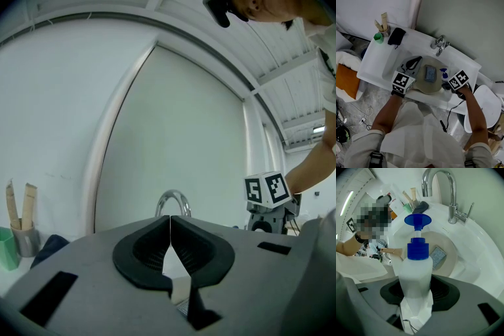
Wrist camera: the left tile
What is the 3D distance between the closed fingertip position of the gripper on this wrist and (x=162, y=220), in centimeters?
2.0

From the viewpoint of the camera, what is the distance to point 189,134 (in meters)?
0.65

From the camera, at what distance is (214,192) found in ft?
2.23

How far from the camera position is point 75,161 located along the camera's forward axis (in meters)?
0.26

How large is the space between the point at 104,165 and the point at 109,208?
20.1 centimetres

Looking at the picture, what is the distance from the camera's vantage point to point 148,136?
52.4 centimetres

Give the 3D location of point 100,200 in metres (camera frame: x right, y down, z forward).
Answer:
(-0.310, 0.150, 0.391)

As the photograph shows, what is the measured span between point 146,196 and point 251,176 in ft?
1.44

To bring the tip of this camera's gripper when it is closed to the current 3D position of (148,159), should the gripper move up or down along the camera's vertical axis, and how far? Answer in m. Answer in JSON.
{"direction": "up", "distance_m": 0.095}

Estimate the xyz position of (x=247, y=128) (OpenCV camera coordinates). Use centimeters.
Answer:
(112.0, -56.1, 113.4)

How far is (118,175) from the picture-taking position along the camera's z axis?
44.0cm

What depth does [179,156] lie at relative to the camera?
1.932 feet

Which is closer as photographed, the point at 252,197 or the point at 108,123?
the point at 252,197

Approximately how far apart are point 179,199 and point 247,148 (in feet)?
4.24

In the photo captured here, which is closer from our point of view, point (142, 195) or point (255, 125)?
point (142, 195)

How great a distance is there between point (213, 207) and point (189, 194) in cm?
25.3

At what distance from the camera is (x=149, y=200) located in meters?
0.49

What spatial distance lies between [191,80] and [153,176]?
96.9 cm

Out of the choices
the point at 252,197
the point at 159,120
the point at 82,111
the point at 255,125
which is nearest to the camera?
the point at 252,197

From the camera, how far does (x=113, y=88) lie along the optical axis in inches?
12.84

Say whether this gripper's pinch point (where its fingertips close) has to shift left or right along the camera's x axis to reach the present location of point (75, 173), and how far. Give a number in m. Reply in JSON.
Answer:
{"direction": "left", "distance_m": 0.311}

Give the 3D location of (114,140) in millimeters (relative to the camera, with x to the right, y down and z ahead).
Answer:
(-266, -139, 450)

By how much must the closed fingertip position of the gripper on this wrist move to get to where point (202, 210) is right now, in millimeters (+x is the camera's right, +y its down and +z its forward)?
(217, 234, 502)

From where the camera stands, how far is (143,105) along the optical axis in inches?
21.04

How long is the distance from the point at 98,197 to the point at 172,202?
37.5 cm

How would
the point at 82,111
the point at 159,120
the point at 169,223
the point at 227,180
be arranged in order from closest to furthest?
the point at 169,223 → the point at 82,111 → the point at 159,120 → the point at 227,180

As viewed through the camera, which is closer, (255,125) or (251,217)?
(251,217)
